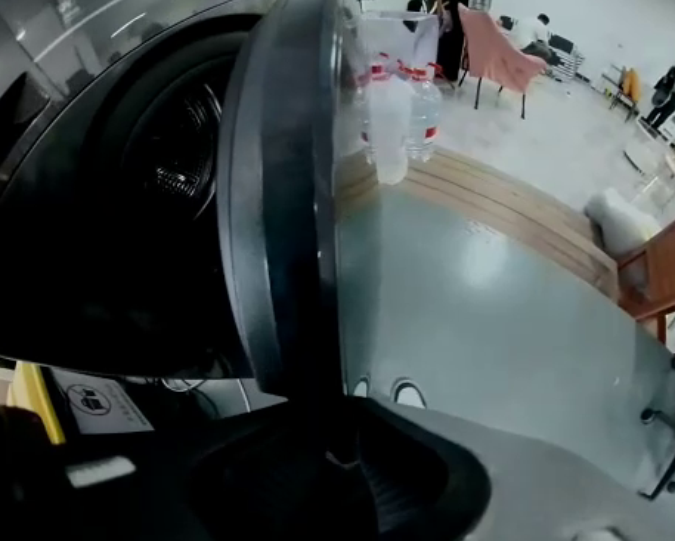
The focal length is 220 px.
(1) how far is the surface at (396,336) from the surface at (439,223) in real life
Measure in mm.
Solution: around 460mm
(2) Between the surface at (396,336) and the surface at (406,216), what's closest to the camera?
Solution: the surface at (396,336)
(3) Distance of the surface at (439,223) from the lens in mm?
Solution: around 803mm
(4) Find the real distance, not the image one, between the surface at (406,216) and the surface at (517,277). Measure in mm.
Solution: around 469mm
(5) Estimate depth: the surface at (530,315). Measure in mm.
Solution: around 604mm
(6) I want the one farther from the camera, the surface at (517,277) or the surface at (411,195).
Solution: the surface at (411,195)
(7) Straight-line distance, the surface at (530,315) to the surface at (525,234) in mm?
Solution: around 438mm
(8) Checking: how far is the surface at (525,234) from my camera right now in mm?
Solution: around 833mm
